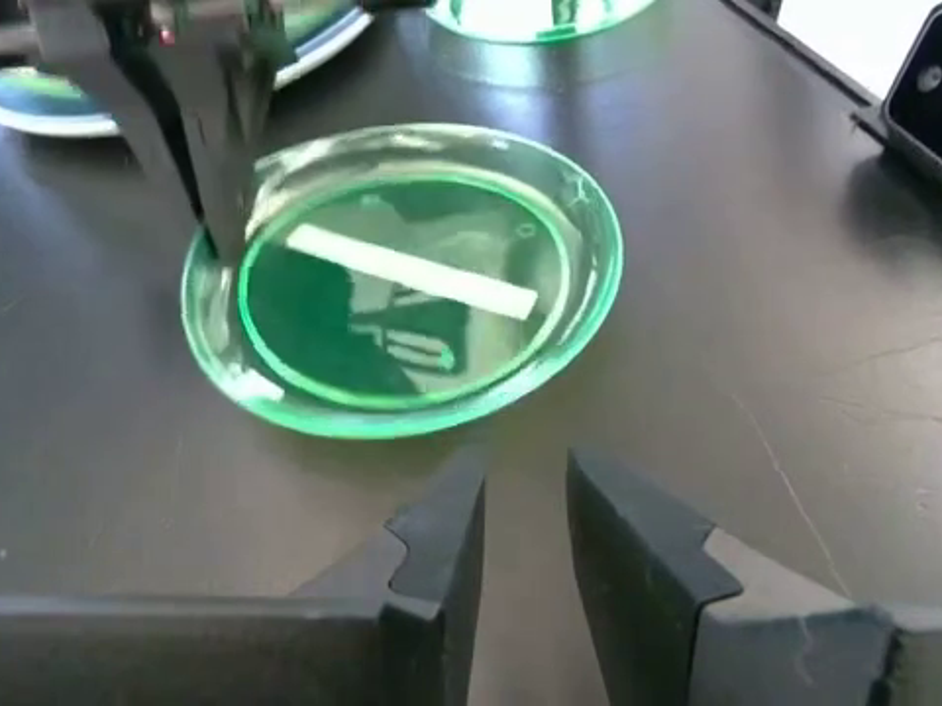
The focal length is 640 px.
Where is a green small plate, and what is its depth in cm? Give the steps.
Location: (415, 295)
Opposite edges: (183, 296), (620, 265)
Apparent span = √((620 - 183)² + (296 - 265)²) = 438 px
Physical span ≈ 15.2 cm
Distance from the camera = focal length · physical span / apparent span = 640 · 15.2 / 438 = 22.2 cm
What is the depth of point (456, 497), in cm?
8.3
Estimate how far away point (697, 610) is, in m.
0.06
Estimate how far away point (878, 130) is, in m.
0.26
